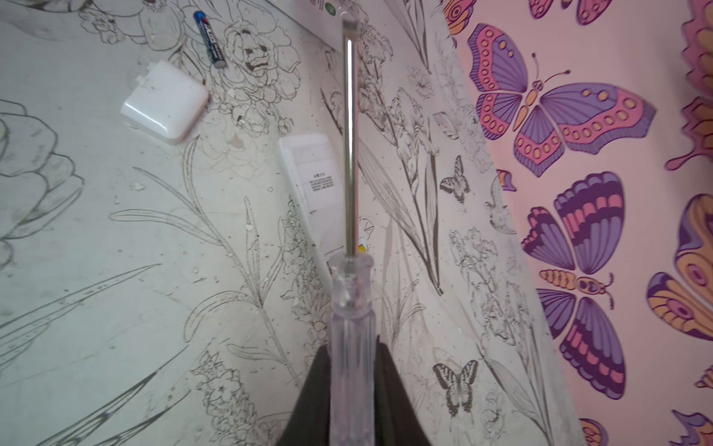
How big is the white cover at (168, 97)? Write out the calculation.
True size ≈ 5.2 cm
Edge pixels: (148, 133), (183, 72)
Size in the image = √((183 − 148)² + (133 − 72)²) = 70 px
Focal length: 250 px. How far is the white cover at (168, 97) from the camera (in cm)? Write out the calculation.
Depth = focal length × true size ÷ size in the image = 250 × 5.2 ÷ 70 = 18.6 cm
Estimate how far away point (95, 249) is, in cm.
15.1
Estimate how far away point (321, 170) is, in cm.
23.8
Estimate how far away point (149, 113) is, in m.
0.17
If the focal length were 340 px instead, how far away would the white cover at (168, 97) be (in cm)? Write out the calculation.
Depth = focal length × true size ÷ size in the image = 340 × 5.2 ÷ 70 = 25.3 cm
